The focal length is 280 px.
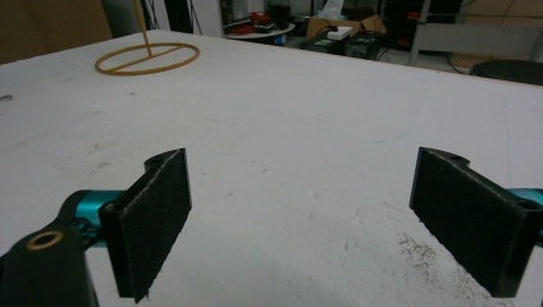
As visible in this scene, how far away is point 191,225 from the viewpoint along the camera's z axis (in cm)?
16.5

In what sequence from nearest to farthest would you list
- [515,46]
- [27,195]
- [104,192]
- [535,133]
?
[104,192] → [27,195] → [535,133] → [515,46]

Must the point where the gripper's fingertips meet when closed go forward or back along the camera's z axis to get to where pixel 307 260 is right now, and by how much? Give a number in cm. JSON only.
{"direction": "forward", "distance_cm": 3.1}

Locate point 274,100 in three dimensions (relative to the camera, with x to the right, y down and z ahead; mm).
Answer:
(4, -58, 299)

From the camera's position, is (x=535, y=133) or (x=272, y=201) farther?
(x=535, y=133)

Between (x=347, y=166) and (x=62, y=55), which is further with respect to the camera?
(x=62, y=55)

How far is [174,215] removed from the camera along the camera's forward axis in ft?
0.283

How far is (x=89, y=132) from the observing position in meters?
0.259

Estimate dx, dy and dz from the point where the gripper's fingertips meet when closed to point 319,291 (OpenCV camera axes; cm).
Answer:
(1.4, 5.6, 1.8)

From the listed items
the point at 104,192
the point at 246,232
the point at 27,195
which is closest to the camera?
the point at 104,192

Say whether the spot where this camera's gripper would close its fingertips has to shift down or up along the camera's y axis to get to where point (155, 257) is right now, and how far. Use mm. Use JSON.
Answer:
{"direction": "down", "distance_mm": 20}

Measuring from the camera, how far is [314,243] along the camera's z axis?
5.97 inches

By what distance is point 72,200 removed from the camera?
73 mm

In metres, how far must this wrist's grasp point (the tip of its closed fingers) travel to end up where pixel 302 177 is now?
0.086

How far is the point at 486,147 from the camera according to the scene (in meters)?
0.216

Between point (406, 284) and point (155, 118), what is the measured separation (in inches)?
9.87

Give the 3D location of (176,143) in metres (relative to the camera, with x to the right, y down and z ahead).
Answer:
(-0.081, -0.009, 0.238)

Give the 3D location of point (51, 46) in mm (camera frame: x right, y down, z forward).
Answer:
(-1291, -634, 1624)

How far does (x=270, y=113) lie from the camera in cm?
27.6

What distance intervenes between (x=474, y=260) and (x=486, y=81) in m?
0.331

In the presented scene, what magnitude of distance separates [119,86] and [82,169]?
175 mm

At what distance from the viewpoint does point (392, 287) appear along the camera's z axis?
131 millimetres

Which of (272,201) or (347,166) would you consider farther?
(347,166)

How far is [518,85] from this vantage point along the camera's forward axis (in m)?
0.307

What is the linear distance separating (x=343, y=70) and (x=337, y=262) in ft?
0.928

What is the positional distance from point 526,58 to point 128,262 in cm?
206.5

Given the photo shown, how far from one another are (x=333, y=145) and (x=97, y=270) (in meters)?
0.176
